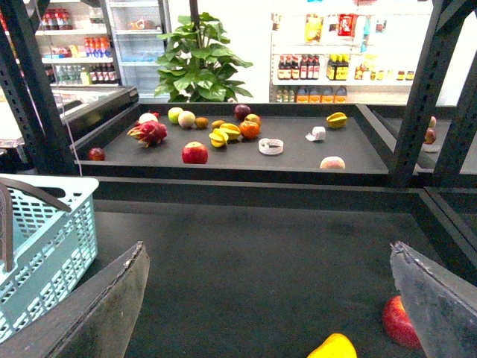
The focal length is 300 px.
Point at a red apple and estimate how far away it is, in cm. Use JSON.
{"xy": [194, 152], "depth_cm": 102.7}
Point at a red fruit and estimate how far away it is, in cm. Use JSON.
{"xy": [150, 132], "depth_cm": 119.3}
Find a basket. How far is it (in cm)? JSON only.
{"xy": [55, 244], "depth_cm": 51.9}
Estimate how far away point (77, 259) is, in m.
0.594
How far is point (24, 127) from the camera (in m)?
0.854
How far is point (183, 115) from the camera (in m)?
1.407
